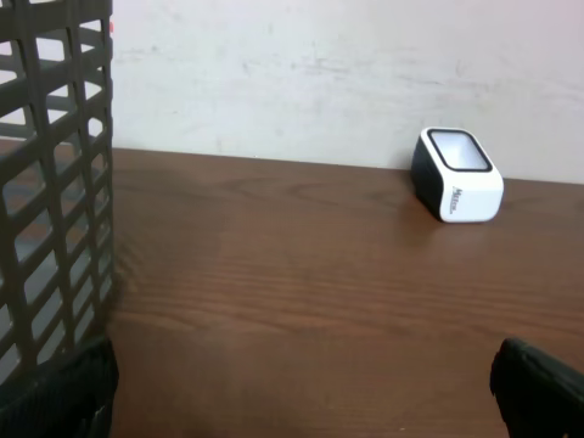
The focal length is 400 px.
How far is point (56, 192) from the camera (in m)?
0.186
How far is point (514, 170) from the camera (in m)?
0.645
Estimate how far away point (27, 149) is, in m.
0.158
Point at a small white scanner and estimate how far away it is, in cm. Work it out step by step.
Location: (454, 174)
Edges: (411, 175), (500, 175)
Span in the image = 500 - 411 = 89 px
Real span: about 11.2 cm
Depth = focal length * real span / span in the image = 400 * 11.2 / 89 = 50.3 cm
